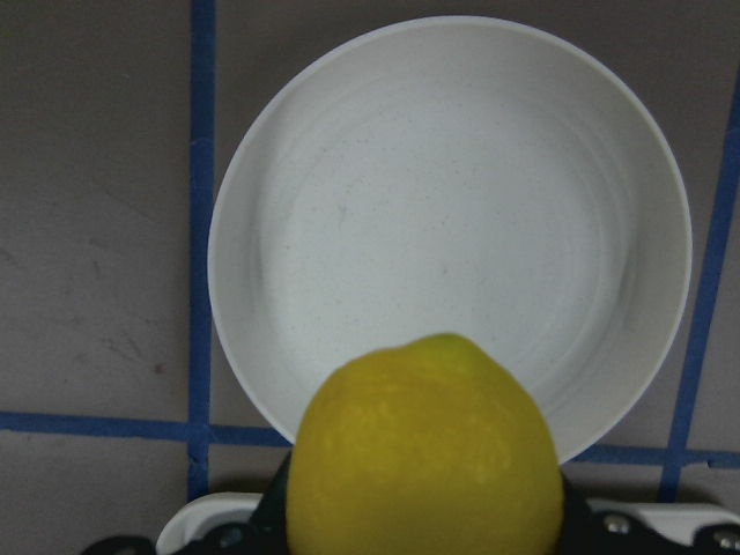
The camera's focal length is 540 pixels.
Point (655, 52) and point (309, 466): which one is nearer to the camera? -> point (309, 466)
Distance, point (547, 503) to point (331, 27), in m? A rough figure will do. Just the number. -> 0.22
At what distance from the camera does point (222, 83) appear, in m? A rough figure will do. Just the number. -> 0.25
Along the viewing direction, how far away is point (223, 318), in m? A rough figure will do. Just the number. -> 0.25
